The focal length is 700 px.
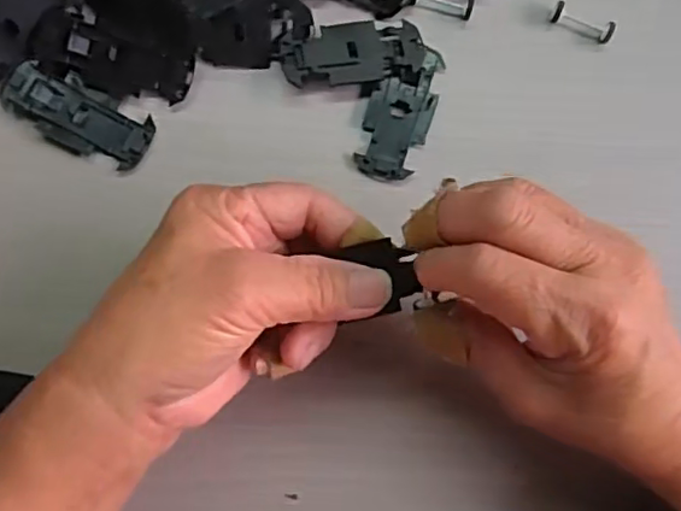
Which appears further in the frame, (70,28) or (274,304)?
(70,28)

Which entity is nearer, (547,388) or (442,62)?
(547,388)

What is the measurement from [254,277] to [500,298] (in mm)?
80

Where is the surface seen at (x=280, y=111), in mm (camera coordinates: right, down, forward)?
(-27, -67, 324)

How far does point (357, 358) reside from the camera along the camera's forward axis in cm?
30.7

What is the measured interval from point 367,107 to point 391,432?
149 mm

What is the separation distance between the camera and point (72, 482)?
23.6 centimetres

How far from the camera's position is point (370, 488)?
0.308 m

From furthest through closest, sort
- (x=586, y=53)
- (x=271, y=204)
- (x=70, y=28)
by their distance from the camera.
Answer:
(x=586, y=53)
(x=70, y=28)
(x=271, y=204)

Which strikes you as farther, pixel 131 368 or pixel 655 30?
pixel 655 30

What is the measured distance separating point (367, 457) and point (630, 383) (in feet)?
0.429

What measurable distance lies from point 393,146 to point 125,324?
5.92 inches

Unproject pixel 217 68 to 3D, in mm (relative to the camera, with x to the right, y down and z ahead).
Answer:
(-56, -85, 320)

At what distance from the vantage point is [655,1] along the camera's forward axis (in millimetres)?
344

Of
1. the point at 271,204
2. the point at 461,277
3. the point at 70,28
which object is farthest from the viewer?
the point at 70,28

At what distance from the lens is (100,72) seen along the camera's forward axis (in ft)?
1.020

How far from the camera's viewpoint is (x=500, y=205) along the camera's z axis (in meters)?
0.219

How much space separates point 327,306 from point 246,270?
0.033 meters

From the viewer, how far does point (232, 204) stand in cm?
25.5

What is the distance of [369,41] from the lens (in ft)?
1.044

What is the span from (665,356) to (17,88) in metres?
0.280

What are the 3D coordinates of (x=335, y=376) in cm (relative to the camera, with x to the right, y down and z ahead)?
(-0.2, 5.4, 30.7)

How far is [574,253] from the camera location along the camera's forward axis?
0.219 metres
